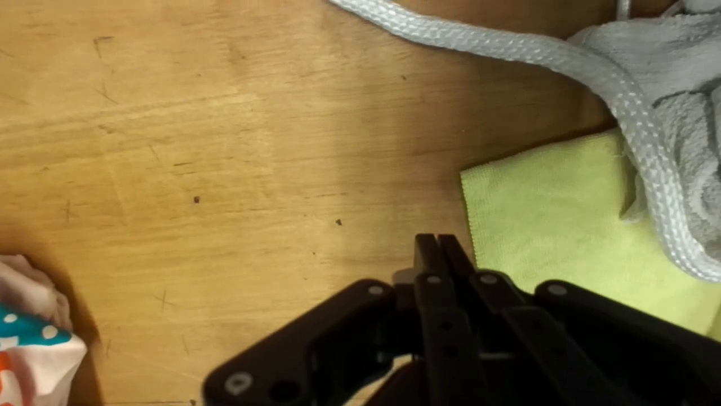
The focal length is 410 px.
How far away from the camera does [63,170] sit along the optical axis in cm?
26.7

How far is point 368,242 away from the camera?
10.49 inches

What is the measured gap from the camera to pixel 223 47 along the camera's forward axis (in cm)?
23.4

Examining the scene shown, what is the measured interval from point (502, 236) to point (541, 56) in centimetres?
10.6

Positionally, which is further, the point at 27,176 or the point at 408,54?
the point at 27,176

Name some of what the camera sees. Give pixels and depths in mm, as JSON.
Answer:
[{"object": "yellow-green cloth", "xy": [552, 237], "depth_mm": 254}]

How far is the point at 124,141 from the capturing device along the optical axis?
0.258m

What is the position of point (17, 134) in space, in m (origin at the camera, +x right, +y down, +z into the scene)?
(-0.218, -0.045, 0.262)

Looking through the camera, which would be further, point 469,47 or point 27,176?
point 27,176

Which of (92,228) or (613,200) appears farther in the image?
(92,228)

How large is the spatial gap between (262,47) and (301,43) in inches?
0.89

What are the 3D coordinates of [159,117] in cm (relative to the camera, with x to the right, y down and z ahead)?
(-12.3, -5.3, 25.1)

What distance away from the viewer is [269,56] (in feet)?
0.765

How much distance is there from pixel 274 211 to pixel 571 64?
0.612 ft

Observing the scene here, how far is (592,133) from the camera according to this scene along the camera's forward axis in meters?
0.232

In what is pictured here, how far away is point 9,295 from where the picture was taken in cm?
26.2

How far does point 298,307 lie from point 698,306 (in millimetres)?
251

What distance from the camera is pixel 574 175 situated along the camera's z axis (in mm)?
234
